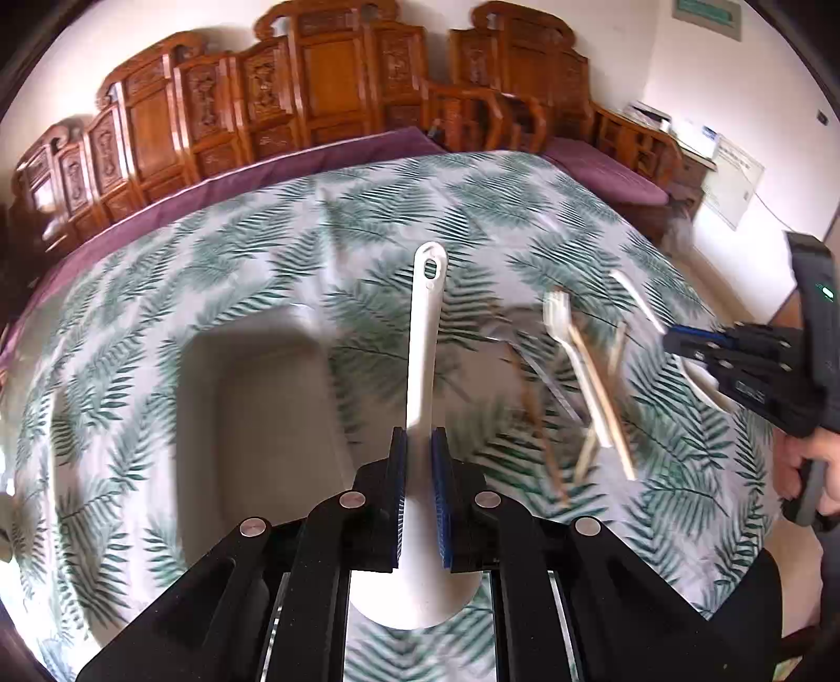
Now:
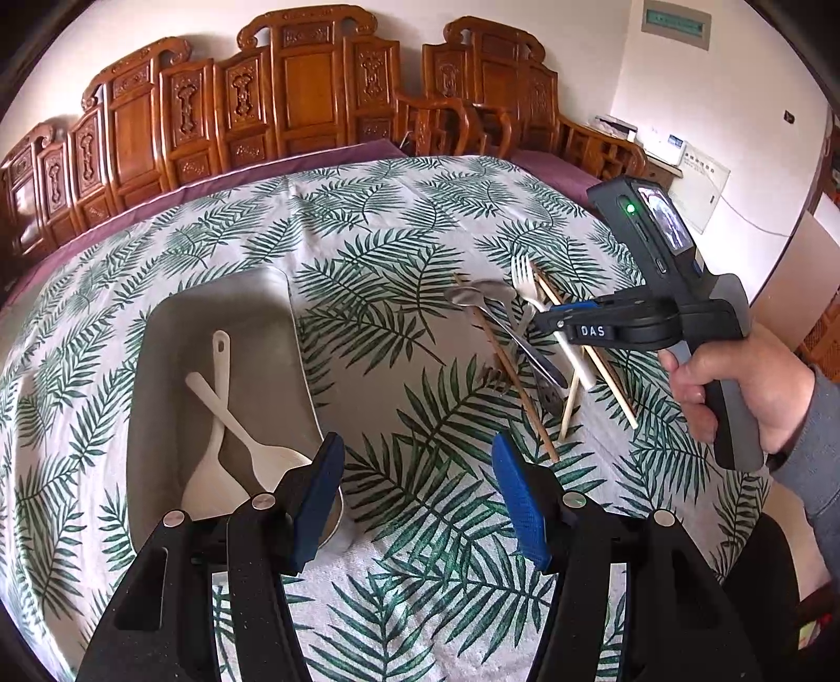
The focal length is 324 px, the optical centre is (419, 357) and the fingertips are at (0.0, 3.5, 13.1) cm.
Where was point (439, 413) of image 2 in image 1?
[464, 454]
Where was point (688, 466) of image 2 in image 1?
[695, 506]
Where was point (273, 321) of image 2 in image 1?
[303, 352]
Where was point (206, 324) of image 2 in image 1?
[238, 356]
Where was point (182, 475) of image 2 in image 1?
[221, 505]
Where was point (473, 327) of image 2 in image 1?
[501, 361]
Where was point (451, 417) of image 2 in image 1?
[475, 459]
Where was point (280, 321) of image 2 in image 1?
[310, 352]
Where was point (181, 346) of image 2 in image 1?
[214, 379]
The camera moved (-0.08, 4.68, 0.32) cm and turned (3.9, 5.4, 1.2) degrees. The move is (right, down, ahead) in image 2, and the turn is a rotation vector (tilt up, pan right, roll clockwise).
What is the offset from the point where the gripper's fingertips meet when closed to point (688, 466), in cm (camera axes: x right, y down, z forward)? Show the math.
In image 1: (695, 506)
Lens distortion: too large to triangulate
Depth ≈ 19.4 cm
Right of the camera ≈ 23.1 cm
Down from the camera ≈ 9.4 cm
From the fingertips = (right, down, depth) - fingertips = (23.1, 9.4, 19.4) - (0.0, 3.5, 13.1) = (23.1, 5.9, 6.3) cm
Between the fingers? no
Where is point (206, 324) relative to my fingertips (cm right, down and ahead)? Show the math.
In image 1: (238, 356)
Lens distortion: too large to triangulate
Depth ≈ 22.8 cm
Right of the camera ≈ -17.9 cm
Down from the camera ≈ -2.7 cm
From the fingertips = (right, down, depth) - fingertips = (-17.9, -2.7, 22.8) - (0.0, 3.5, 13.1) = (-17.9, -6.2, 9.7) cm
Between the fingers? no
